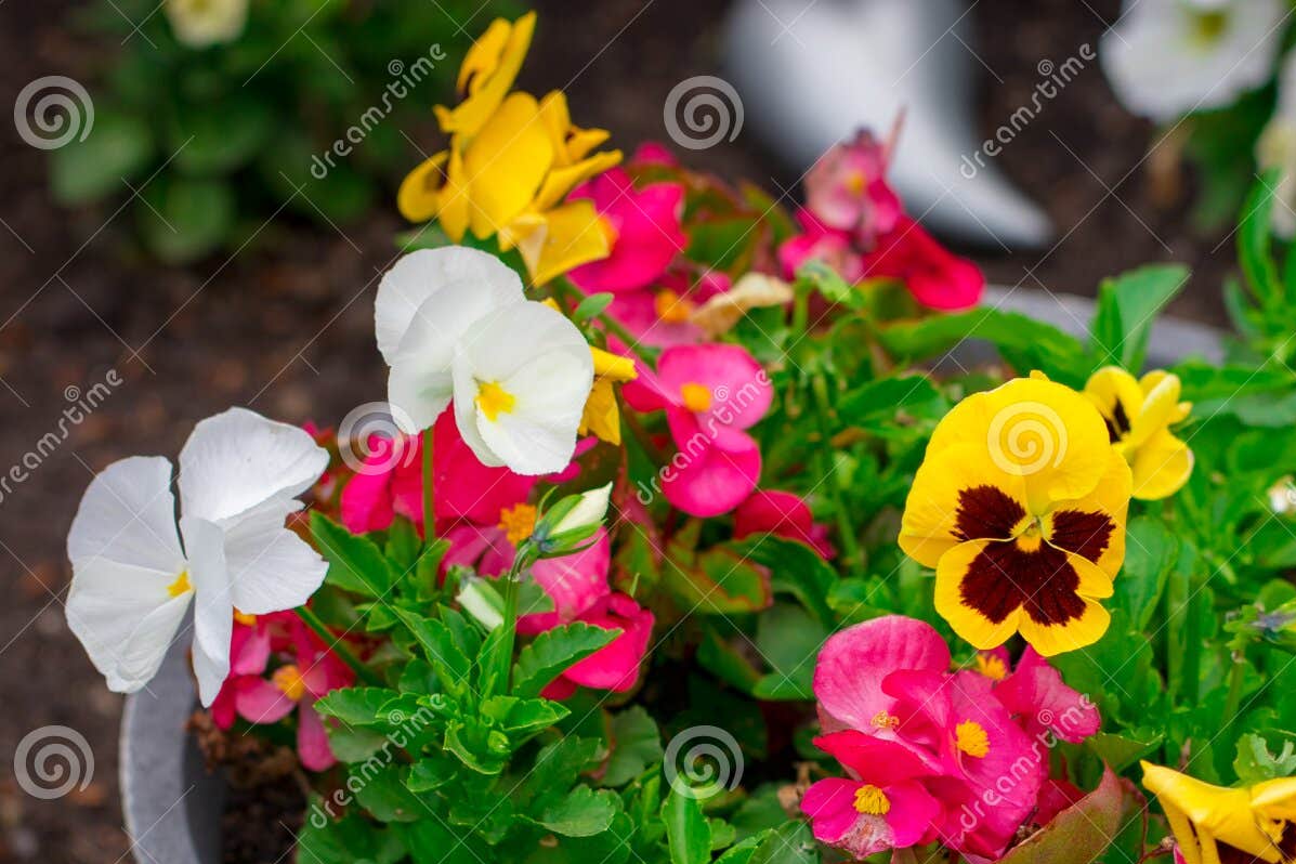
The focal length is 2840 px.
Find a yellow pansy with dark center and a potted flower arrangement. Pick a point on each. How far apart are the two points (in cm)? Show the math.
Yellow pansy with dark center: at (1021, 516), depth ≈ 64.3 cm
Potted flower arrangement: at (820, 669), depth ≈ 65.5 cm
Offset in the image plane ≈ 5.7 cm
Depth offset = 65.5 − 64.3 = 1.2 cm
Straight-line distance = √(offset in the image plane² + depth offset²) = √(5.7² + 1.2²) = 5.8 cm
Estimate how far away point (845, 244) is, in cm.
78.2
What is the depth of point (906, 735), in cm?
64.7
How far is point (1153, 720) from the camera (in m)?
0.690
